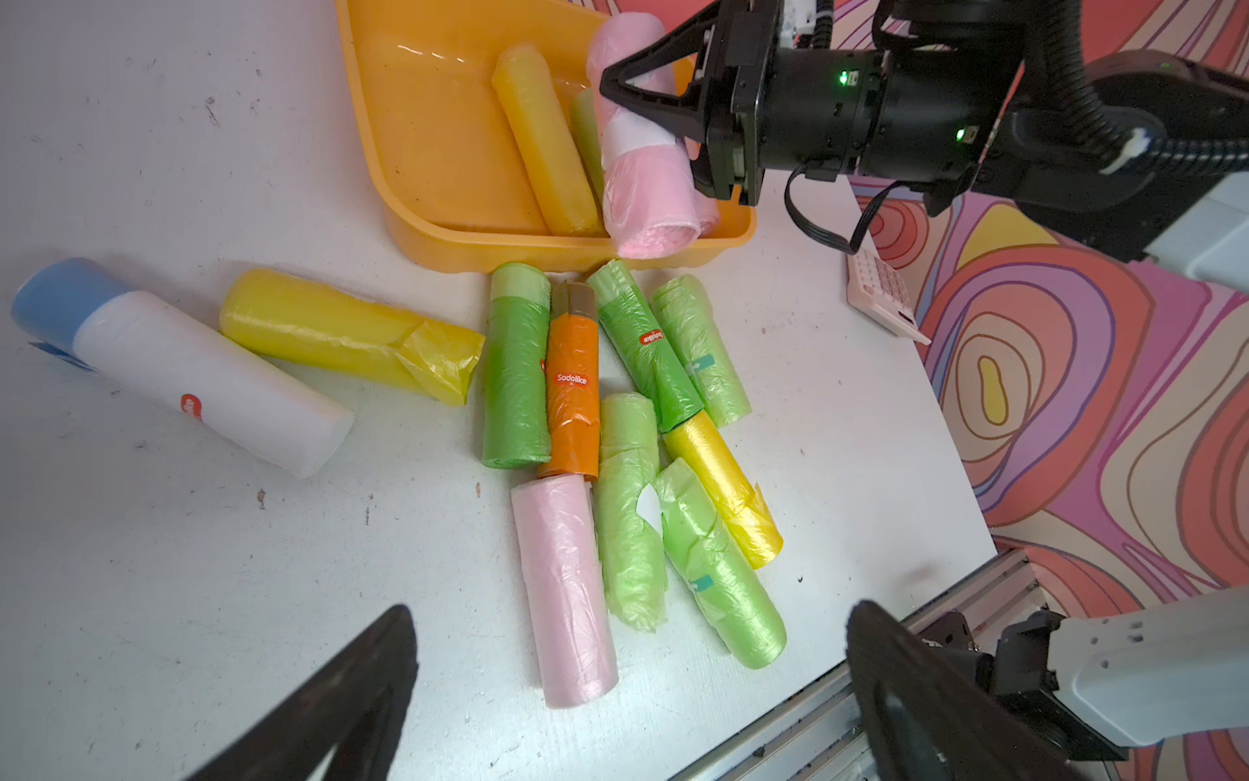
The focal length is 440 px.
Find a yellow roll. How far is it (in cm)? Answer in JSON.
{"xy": [542, 142], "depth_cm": 38.5}
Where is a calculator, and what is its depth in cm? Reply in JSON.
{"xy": [883, 298], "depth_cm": 60.2}
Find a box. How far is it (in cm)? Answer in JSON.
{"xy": [432, 135], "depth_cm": 37.9}
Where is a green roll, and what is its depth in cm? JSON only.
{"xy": [583, 135], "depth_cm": 41.8}
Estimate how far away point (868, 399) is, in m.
0.56
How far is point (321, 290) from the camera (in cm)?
26.6
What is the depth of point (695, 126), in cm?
24.2
